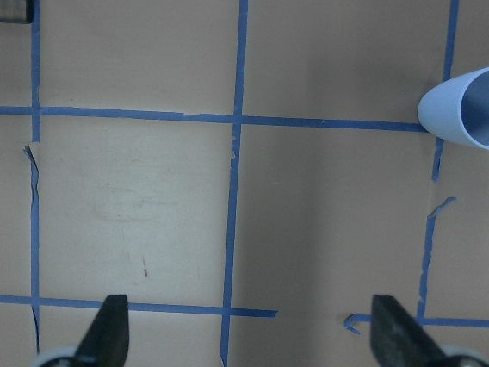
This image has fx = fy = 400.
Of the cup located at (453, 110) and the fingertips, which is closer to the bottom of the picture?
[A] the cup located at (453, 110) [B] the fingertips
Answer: B
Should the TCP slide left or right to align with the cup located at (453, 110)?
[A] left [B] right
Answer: B
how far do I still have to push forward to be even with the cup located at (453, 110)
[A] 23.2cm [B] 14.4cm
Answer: A
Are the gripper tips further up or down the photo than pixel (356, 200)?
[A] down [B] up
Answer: A
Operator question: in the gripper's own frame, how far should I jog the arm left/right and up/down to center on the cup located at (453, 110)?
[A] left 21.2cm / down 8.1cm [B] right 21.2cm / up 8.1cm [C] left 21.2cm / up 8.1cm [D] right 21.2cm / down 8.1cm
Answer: B
